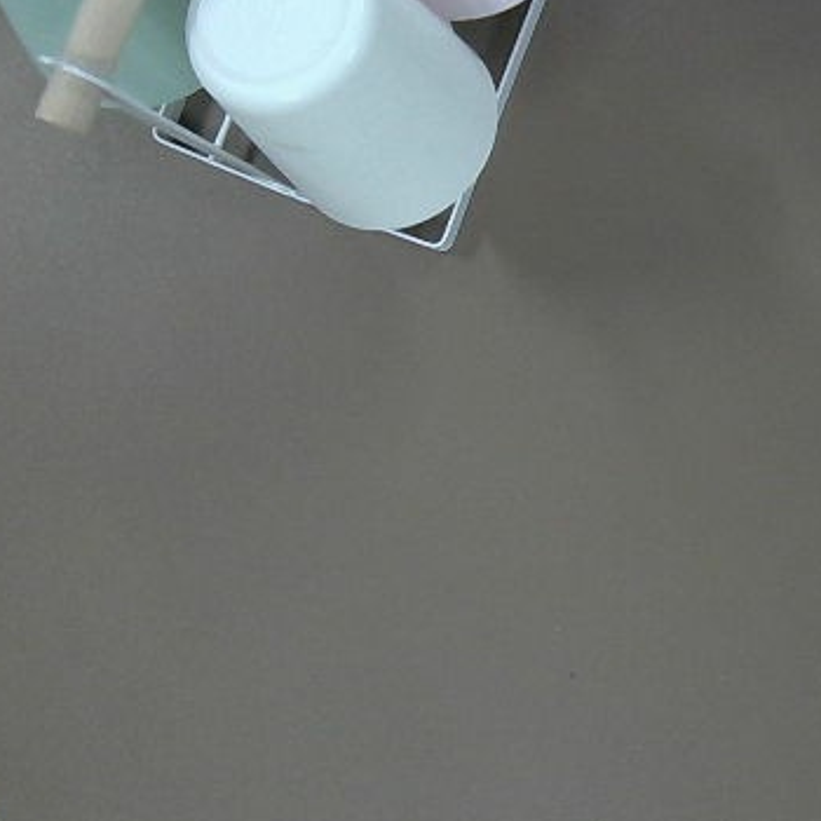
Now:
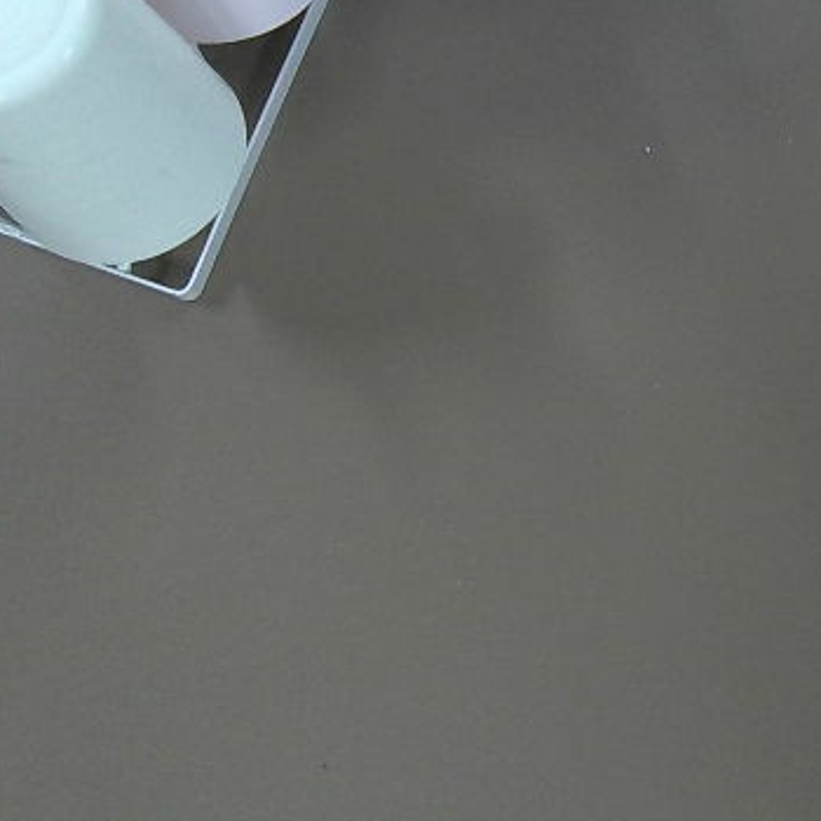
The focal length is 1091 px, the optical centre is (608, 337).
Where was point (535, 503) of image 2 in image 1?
[763, 443]
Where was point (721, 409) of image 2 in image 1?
out of view
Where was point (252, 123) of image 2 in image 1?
[497, 85]
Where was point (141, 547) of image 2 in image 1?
[408, 475]
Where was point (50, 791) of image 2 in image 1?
[338, 684]
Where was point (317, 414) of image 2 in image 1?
[559, 356]
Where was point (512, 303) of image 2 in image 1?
[740, 251]
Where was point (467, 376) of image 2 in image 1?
[697, 321]
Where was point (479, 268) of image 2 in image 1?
[708, 217]
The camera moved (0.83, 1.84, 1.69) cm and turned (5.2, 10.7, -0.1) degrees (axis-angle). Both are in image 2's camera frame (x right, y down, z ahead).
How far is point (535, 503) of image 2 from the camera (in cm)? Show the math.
Same point in image 1: (763, 443)
Lens distortion: small
With the camera's turn undone = (763, 443) rotated by (-5.2, -10.7, 0.1) degrees = (558, 543)
Disparity in y = 543 - 503 = 40 px
Pixels from centre = 543 - 337 = 206 px
Depth = (focal length * move down - pixels from centre * move ahead) / disparity = (1091 * 1.84 - 206 * 1.69) / 40 = (2007.44 - 348.14) / 40 = 1659.3 / 40 = 41.5 cm
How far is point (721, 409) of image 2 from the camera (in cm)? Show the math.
Same point in image 1: out of view, so can't triangulate
Depth ~ 43.4 cm
